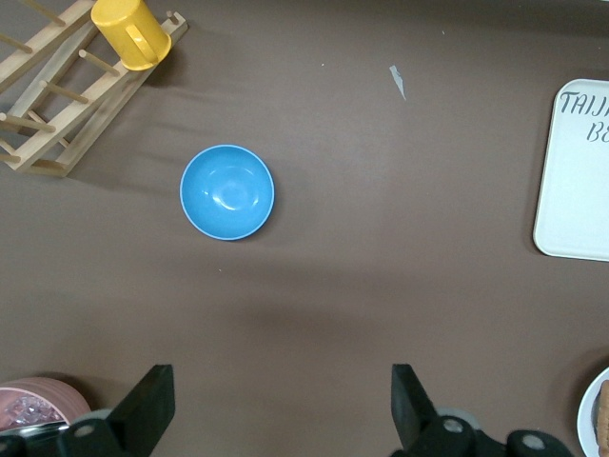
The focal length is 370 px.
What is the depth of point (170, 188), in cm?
57.5
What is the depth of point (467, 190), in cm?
56.5
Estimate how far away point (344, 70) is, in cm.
55.3
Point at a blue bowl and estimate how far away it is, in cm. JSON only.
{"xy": [226, 189], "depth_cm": 55.9}
